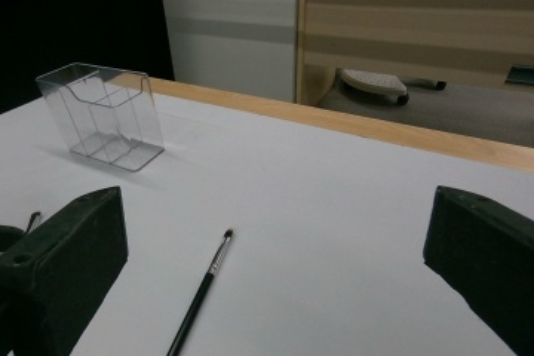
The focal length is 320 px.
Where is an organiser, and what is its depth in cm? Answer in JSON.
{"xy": [107, 137], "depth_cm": 36.7}
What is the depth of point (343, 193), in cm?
33.5
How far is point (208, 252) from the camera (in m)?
0.285
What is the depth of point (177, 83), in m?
0.662
